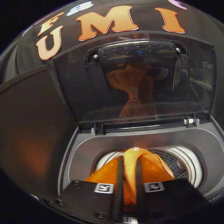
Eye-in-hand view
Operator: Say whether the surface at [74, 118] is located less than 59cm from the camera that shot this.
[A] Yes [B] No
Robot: A
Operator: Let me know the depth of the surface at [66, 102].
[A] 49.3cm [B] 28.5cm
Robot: B
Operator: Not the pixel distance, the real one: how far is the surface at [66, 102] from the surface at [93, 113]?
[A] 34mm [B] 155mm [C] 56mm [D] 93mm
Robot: D
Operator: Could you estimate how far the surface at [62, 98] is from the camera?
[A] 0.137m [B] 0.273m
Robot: B
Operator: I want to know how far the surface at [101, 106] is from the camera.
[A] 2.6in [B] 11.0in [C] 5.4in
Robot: B
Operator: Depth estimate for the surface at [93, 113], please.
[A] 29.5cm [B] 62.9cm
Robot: A
